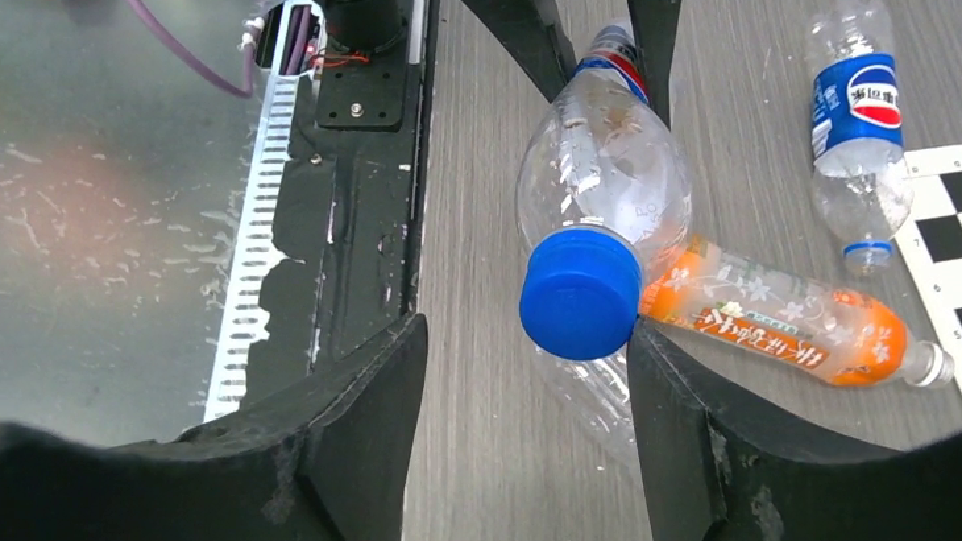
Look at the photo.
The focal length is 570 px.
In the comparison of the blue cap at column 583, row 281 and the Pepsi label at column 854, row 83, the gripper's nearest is the blue cap.
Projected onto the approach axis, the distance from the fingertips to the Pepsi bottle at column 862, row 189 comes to 22.1 centimeters.
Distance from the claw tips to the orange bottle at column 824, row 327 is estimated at 27.5 centimeters.
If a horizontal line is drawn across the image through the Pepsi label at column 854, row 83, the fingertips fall below it.
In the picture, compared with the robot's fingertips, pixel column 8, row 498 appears lower.
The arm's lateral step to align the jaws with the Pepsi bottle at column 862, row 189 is 23.9 centimeters to the right.
